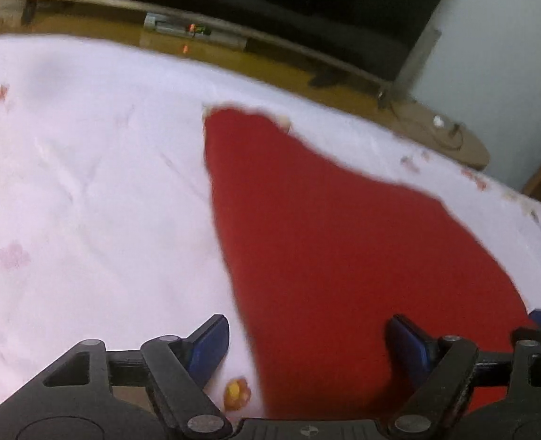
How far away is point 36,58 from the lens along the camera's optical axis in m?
0.301

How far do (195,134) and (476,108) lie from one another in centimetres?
120.2

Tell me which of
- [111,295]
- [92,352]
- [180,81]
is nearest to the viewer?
[92,352]

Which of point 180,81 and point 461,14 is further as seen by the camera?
point 461,14

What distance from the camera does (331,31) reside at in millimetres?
742

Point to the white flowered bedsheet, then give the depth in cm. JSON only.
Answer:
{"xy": [74, 194], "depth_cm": 19.3}

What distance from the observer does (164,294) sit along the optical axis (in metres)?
0.173

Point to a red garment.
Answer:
(333, 241)

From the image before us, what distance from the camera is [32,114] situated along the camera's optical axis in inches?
9.03

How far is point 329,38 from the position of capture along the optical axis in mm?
754

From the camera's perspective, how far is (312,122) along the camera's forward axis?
40.8cm

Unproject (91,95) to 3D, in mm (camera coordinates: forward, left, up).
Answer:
(281, 166, 113)

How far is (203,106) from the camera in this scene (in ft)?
1.117

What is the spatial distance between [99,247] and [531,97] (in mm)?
1482

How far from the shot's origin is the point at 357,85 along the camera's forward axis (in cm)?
85.2

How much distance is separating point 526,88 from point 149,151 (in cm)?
138.3

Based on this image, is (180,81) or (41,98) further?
(180,81)

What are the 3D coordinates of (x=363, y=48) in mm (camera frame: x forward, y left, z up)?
(767, -214, 417)

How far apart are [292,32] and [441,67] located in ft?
1.959
